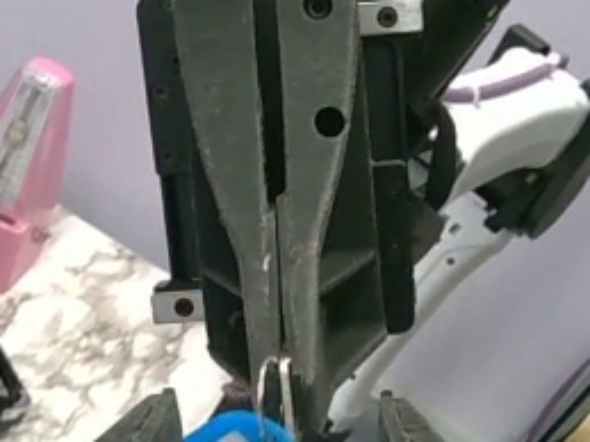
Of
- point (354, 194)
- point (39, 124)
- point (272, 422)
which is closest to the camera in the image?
point (272, 422)

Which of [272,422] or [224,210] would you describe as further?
[224,210]

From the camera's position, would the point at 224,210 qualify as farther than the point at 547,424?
No

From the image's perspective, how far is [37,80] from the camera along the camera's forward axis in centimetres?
76.3

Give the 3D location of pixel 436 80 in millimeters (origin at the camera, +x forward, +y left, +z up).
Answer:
(334, -52, 51)

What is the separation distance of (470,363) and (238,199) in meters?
0.784

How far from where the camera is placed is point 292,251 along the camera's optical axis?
0.208 metres

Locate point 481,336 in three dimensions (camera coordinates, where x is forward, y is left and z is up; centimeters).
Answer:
(94.3, -20.0, -12.4)

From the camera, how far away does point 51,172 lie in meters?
0.839

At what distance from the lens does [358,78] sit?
24.6 cm

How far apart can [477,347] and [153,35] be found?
760 millimetres

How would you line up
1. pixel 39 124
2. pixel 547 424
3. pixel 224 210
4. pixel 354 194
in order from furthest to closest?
pixel 547 424 > pixel 39 124 > pixel 354 194 > pixel 224 210

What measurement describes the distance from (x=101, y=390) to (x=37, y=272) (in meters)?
0.155

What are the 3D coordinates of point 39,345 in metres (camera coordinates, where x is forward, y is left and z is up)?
(0.794, 0.227, -0.111)

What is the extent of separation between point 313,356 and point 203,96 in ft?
0.263

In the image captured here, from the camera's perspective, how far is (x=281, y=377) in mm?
187

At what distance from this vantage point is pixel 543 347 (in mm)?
931

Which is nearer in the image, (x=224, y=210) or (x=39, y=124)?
(x=224, y=210)

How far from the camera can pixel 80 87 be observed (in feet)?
3.177

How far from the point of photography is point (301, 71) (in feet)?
0.770

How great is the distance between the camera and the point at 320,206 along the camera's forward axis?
0.216 m

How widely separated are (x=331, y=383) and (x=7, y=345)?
617 mm

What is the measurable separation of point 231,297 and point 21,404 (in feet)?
1.583
